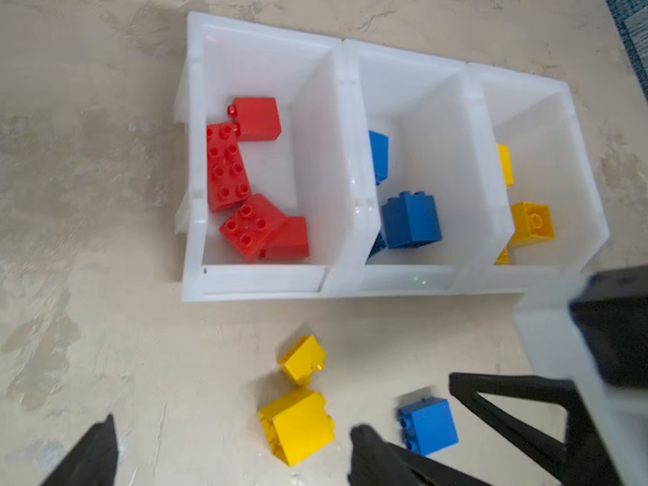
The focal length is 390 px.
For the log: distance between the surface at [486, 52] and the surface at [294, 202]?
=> Best guess: 336 mm.
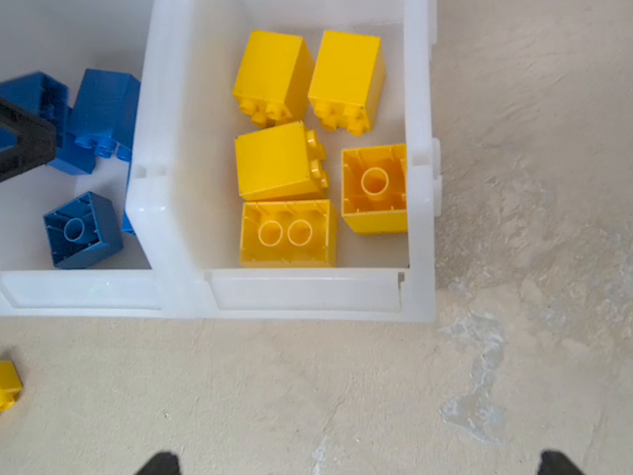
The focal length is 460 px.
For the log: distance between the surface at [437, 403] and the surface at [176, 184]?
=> Best guess: 159 mm.
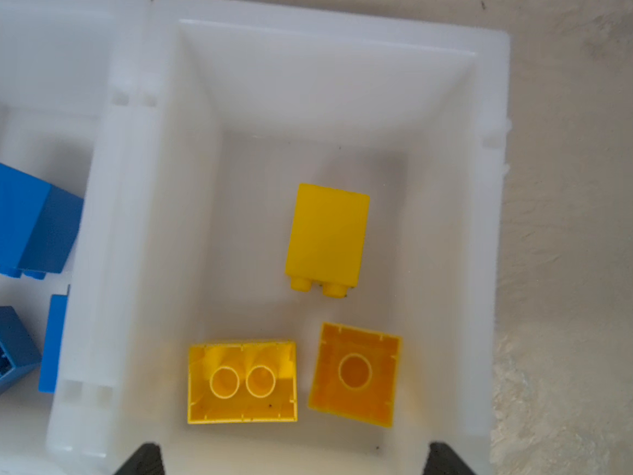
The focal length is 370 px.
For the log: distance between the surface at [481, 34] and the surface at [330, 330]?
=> Best guess: 111 mm.
